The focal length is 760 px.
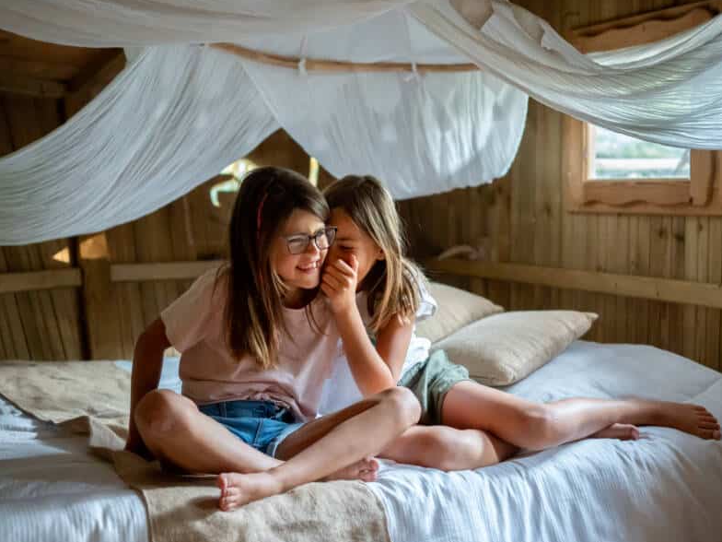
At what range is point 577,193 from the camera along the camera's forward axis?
3.05m

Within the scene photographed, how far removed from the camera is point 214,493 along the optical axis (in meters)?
1.47

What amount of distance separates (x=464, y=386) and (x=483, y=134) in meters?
1.21

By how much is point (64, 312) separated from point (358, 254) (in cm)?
217

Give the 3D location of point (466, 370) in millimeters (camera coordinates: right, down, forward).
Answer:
(308, 289, 2240)

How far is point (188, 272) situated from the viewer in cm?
377

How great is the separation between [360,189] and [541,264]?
1.57 meters

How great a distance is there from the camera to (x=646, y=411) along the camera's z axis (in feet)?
6.65

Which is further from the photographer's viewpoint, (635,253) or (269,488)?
(635,253)

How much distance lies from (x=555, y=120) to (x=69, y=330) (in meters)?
2.36

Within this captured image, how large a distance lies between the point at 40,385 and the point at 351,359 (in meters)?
1.19

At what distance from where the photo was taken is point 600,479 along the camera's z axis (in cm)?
179

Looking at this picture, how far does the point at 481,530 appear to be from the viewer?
1601 mm

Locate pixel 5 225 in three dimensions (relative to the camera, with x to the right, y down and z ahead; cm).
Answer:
(-114, -15, 244)

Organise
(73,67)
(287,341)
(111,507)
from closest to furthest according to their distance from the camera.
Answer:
(111,507) < (287,341) < (73,67)

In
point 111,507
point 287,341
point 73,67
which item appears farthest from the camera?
point 73,67

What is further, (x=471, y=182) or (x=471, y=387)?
(x=471, y=182)

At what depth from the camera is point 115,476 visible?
155 cm

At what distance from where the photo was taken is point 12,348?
338cm

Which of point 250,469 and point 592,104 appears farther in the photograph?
point 592,104

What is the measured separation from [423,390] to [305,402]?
34 cm

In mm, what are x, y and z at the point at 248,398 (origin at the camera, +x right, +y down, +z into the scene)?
(-249, 282, 1692)

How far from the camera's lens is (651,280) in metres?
2.76
